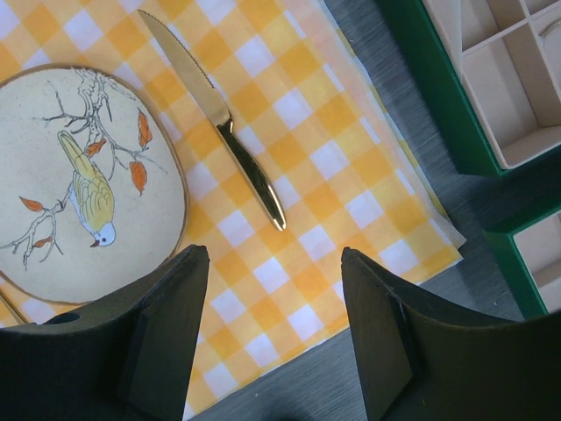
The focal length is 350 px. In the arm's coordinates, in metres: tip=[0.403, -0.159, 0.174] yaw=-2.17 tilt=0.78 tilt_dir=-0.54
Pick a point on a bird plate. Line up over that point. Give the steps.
Bird plate: pixel (94, 190)
Going straight down, the gripper lands at: (284, 216)
Error right in the picture ≈ -0.165 m
Error up in the picture ≈ 0.023 m
Picture right, in the arm's axes = (cos(yaw), sin(yaw)) = (cos(-2.17), sin(-2.17)) = (-0.564, -0.826)
Picture up, in the arm's axes = (-sin(yaw), cos(yaw)) = (0.826, -0.564)
Move = error right × picture right + error up × picture up = -0.165 × (-0.564, -0.826) + 0.023 × (0.826, -0.564) = (0.112, 0.123) m
Target = tip + move = (0.403, -0.159) + (0.112, 0.123) = (0.515, -0.036) m
Length of the move = √(0.112² + 0.123²) = 0.166 m
Lined up before the move (within 0.02 m)? 0.166 ≥ 0.02, so no
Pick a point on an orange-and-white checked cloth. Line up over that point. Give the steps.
Orange-and-white checked cloth: pixel (310, 117)
Going straight down, the gripper lands at: (284, 216)
Error right in the picture ≈ 0.022 m
Error up in the picture ≈ 0.084 m
Picture right, in the arm's axes = (cos(yaw), sin(yaw)) = (cos(-2.17), sin(-2.17)) = (-0.564, -0.826)
Picture up, in the arm's axes = (-sin(yaw), cos(yaw)) = (0.826, -0.564)
Move = error right × picture right + error up × picture up = 0.022 × (-0.564, -0.826) + 0.084 × (0.826, -0.564) = (0.057, -0.066) m
Target = tip + move = (0.403, -0.159) + (0.057, -0.066) = (0.460, -0.225) m
Length of the move = √(0.057² + (-0.066)²) = 0.087 m
Lined up before the move (within 0.02 m)? 0.087 ≥ 0.02, so no
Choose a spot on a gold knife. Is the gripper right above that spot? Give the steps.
Gold knife: pixel (186, 66)
Going straight down, the gripper lands at: (284, 216)
Error right in the picture ≈ -0.082 m
Error up in the picture ≈ 0.127 m
Picture right, in the arm's axes = (cos(yaw), sin(yaw)) = (cos(-2.17), sin(-2.17)) = (-0.564, -0.826)
Picture up, in the arm's axes = (-sin(yaw), cos(yaw)) = (0.826, -0.564)
Move = error right × picture right + error up × picture up = -0.082 × (-0.564, -0.826) + 0.127 × (0.826, -0.564) = (0.151, -0.004) m
Target = tip + move = (0.403, -0.159) + (0.151, -0.004) = (0.554, -0.163) m
Length of the move = √(0.151² + (-0.004)²) = 0.151 m
Lined up (within 0.02 m)? 0.151 ≥ 0.02, so no
